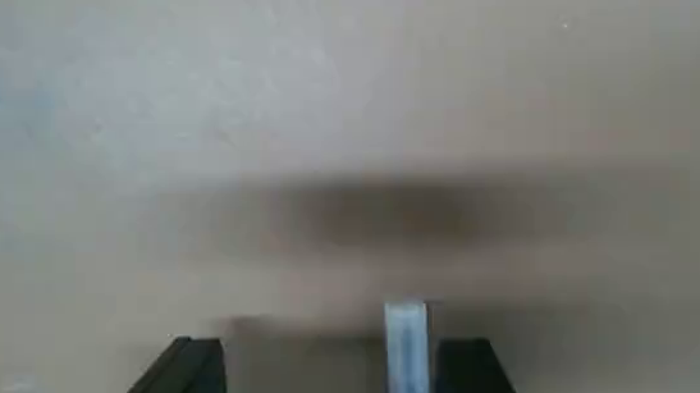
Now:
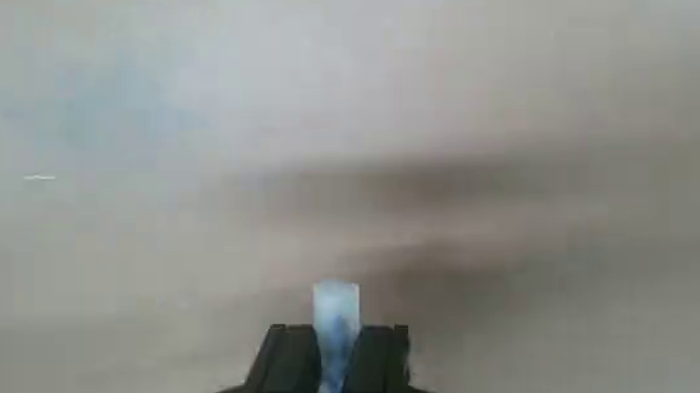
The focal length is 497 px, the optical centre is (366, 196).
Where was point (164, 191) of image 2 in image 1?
out of view
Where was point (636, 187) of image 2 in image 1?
[674, 225]
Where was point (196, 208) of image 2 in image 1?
[44, 242]
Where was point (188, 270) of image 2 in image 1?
[31, 335]
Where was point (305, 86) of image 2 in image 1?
[209, 69]
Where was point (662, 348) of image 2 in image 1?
out of view
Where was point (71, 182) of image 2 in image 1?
out of view
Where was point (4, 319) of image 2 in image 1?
out of view
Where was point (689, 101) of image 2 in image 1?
out of view
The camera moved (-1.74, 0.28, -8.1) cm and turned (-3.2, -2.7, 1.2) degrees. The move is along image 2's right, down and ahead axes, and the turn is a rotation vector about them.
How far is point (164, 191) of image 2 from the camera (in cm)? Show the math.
In image 1: out of view, so can't triangulate
Estimated depth ≈ 26.6 cm
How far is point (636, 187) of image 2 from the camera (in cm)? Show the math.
In image 1: (674, 225)
Lens distortion: small
Without the rotation = (674, 225) rotated by (3.2, 2.7, -1.2) degrees = (707, 191)
Parallax in x = 707 - 636 = 71 px
Pixels from centre = 707 - 366 = 341 px
Depth = (focal length × move right - pixels from centre × move ahead) / parallax = (497 × (-1.74) - 341 × (-8.1)) / 71 = (-864.78 - (-2762.1)) / 71 = 1897.32 / 71 = 26.7 cm
